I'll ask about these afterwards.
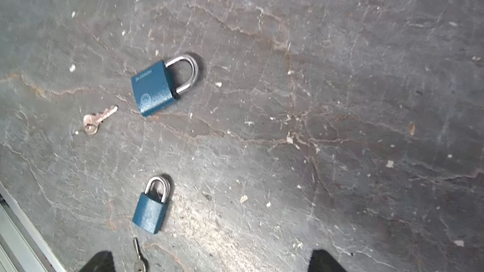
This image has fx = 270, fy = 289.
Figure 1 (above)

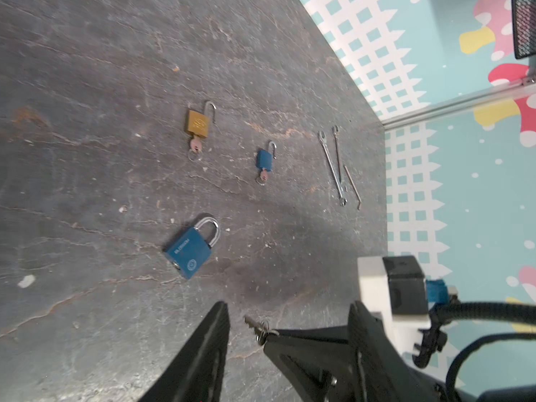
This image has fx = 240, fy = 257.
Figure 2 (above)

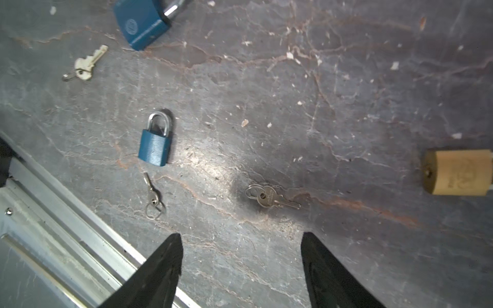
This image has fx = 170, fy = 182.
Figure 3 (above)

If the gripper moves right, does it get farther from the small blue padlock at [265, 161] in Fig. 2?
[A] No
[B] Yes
B
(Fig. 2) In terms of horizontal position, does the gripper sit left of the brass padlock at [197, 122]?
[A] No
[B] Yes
A
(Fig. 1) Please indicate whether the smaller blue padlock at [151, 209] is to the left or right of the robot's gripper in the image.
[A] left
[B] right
A
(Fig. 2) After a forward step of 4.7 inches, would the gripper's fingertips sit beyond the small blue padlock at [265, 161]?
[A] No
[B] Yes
A
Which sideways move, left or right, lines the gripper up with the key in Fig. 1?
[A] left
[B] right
A
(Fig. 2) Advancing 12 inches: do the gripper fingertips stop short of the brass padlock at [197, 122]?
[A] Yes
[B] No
B
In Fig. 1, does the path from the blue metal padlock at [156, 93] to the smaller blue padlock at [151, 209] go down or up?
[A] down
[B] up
A
